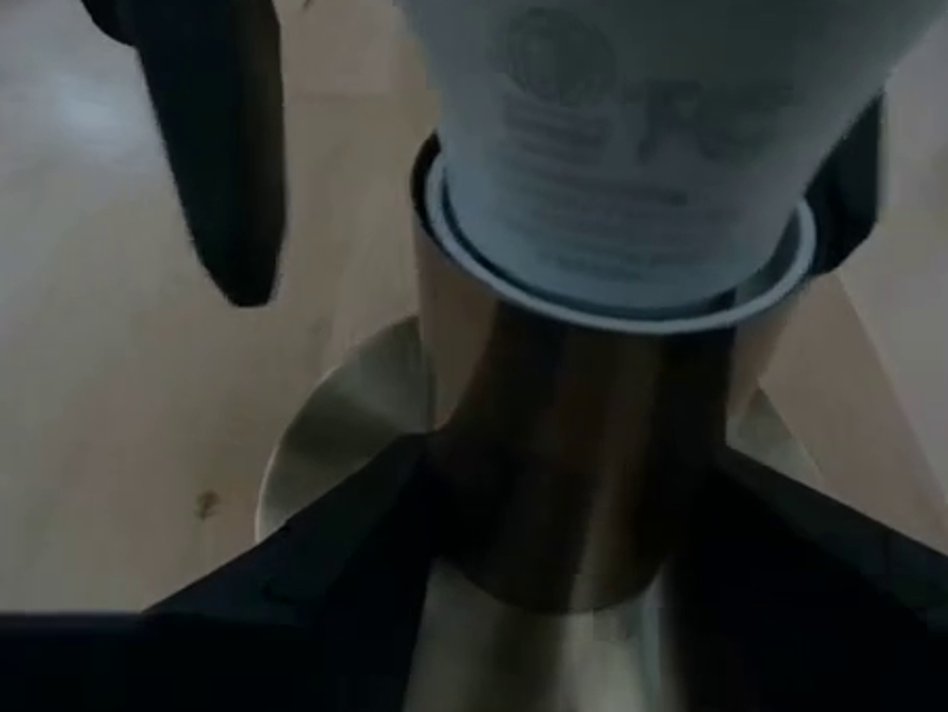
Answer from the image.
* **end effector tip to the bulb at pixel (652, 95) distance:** 7.3 centimetres
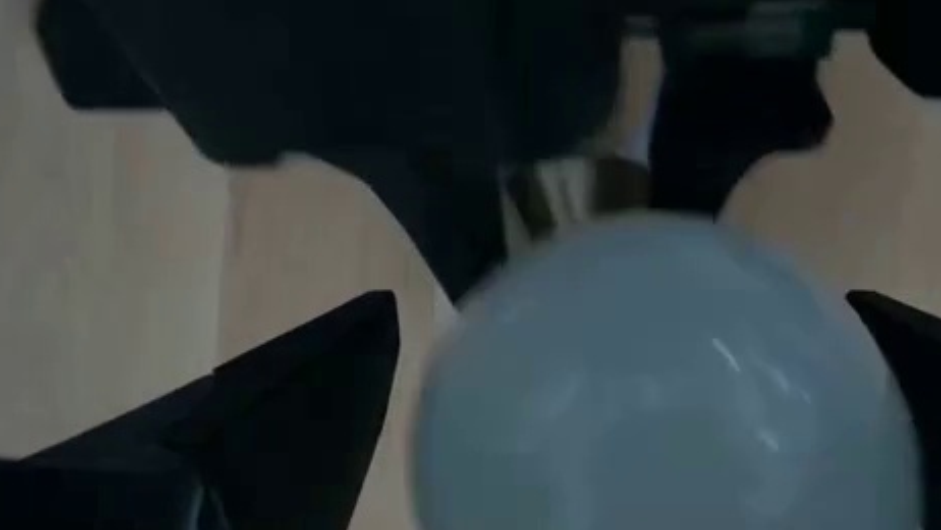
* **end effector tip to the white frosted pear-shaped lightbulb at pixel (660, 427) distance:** 3.2 centimetres
